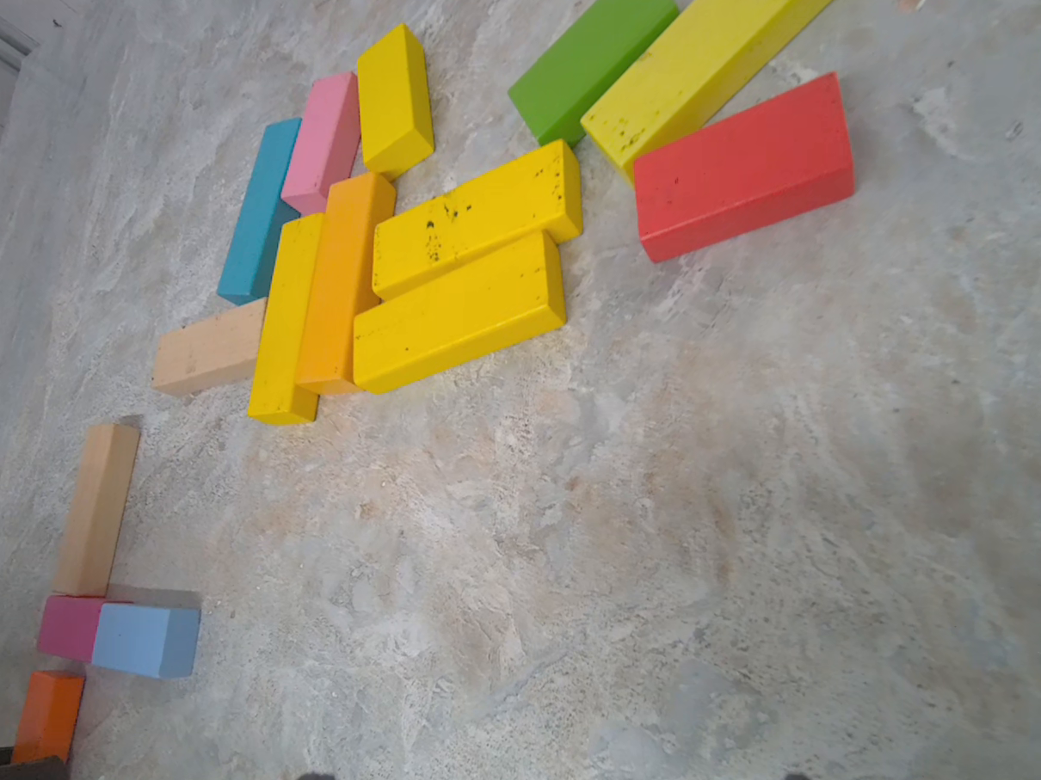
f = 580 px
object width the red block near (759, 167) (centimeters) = 3.3
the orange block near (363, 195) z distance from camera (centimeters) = 25.4
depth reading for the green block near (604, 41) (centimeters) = 20.9
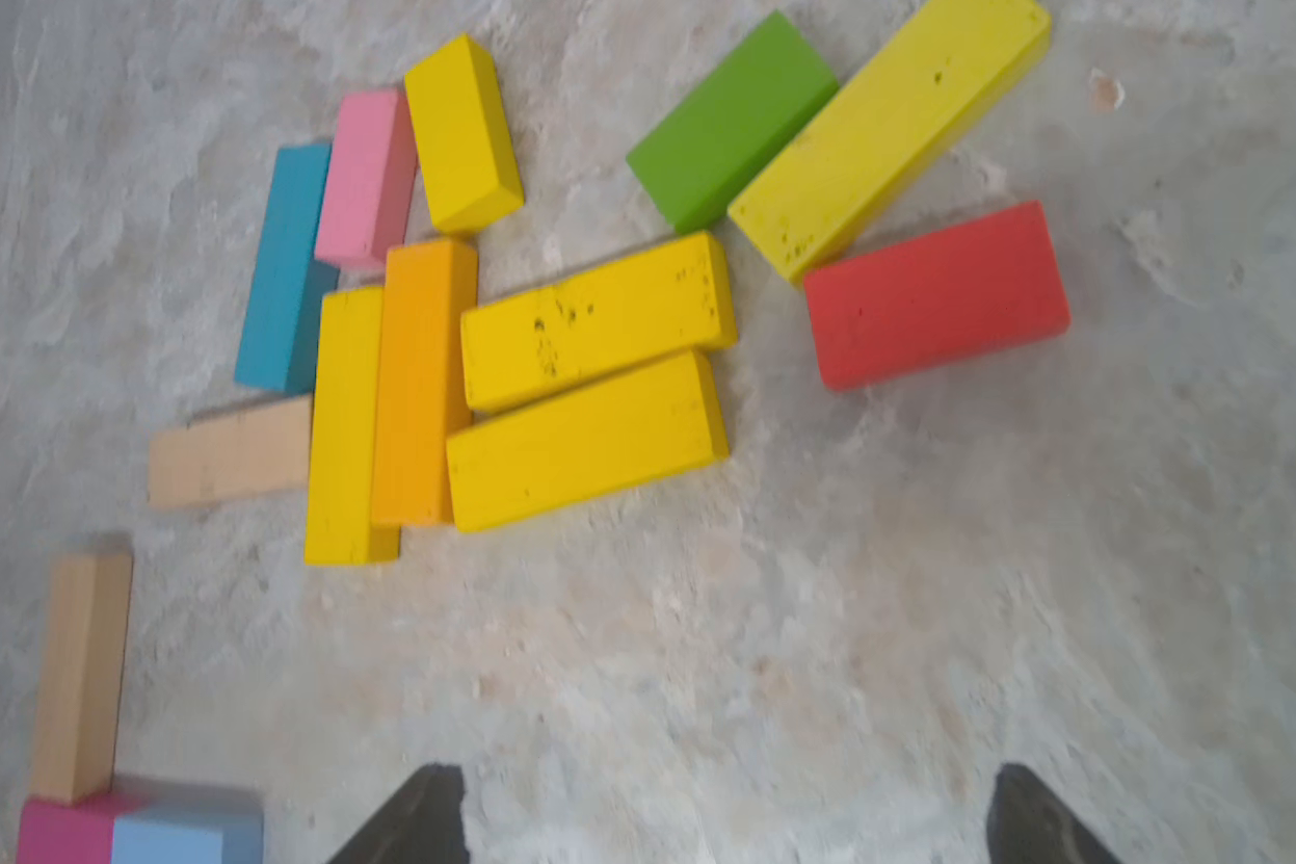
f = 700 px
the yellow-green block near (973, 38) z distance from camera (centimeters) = 18.2
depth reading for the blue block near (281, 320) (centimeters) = 26.6
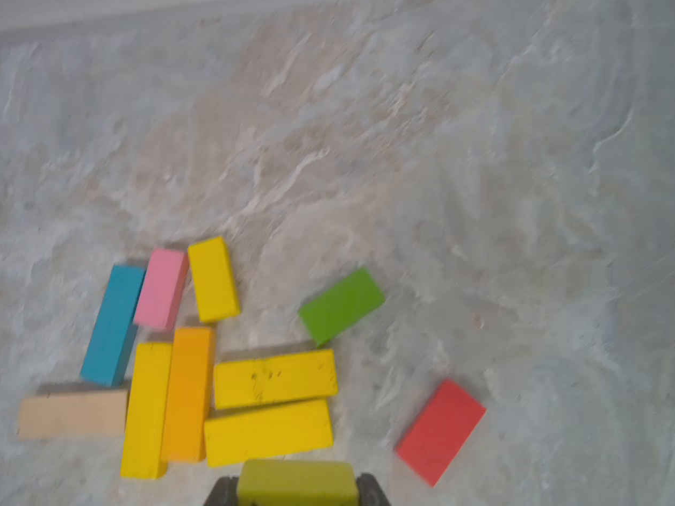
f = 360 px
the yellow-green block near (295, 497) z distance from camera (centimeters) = 7.9
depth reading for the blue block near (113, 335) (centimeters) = 29.4
